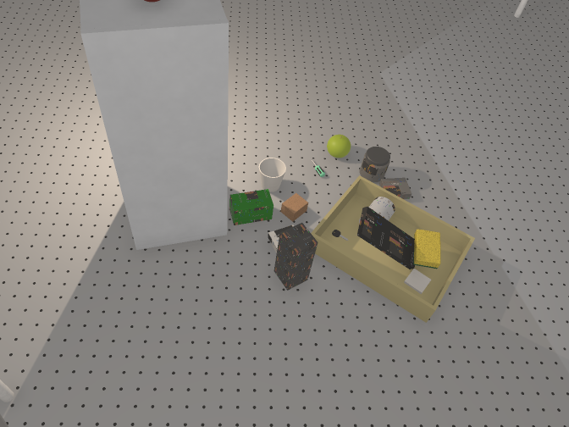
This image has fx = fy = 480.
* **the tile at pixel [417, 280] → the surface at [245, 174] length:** 65 cm
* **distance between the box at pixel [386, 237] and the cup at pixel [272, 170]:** 45 cm
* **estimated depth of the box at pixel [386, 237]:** 140 cm
